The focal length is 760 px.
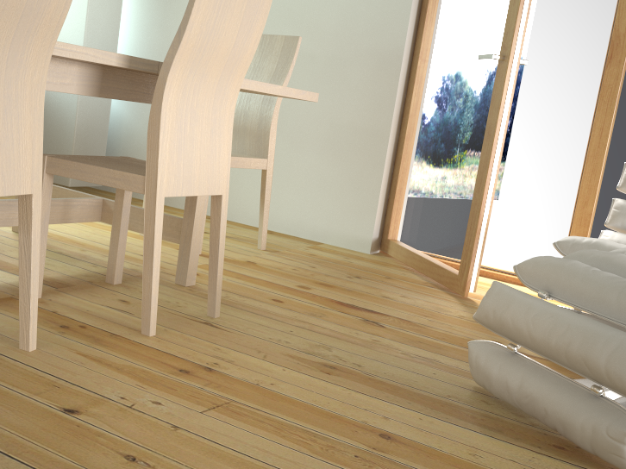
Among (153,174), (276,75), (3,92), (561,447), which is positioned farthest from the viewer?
(276,75)

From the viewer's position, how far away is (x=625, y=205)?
310cm

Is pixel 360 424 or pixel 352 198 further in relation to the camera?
pixel 352 198

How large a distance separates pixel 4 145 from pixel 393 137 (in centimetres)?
257

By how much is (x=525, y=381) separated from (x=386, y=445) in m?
0.45

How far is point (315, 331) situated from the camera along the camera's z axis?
2422 millimetres

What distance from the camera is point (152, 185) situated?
2.06 metres

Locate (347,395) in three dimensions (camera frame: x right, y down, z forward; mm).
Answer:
(84, 399, 1907)

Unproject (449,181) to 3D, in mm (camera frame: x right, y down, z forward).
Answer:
(616, -240, 3485)

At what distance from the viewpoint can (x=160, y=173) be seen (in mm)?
2059

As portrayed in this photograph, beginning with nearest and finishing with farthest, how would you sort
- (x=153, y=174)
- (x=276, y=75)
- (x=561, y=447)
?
(x=561, y=447) < (x=153, y=174) < (x=276, y=75)

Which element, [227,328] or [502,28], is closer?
[227,328]

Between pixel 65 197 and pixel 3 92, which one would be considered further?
pixel 65 197

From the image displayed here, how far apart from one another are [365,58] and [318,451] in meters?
2.76

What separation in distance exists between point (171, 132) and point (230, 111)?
29 cm

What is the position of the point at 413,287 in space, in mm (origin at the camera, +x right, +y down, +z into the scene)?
(435, 230, 3345)

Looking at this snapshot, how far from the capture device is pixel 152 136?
2.05 m

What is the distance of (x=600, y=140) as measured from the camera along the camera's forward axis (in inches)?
141

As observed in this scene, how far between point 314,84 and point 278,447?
9.32ft

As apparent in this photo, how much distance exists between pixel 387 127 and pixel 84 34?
5.95ft

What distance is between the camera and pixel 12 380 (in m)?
1.66

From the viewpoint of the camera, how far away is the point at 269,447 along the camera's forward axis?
1.54m

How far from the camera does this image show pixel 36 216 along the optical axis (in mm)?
1811
